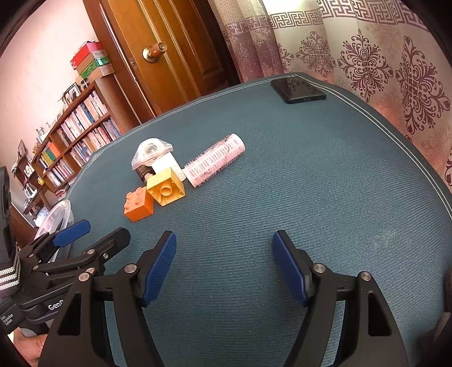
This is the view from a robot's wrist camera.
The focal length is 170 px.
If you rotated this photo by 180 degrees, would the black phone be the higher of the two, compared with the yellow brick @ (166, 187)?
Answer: No
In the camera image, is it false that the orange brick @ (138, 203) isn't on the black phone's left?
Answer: Yes
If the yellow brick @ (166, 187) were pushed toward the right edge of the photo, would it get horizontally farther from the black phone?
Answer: No
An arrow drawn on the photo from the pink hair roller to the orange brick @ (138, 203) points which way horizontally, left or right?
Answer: Left
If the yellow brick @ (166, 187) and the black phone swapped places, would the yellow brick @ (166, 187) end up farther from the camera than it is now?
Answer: Yes
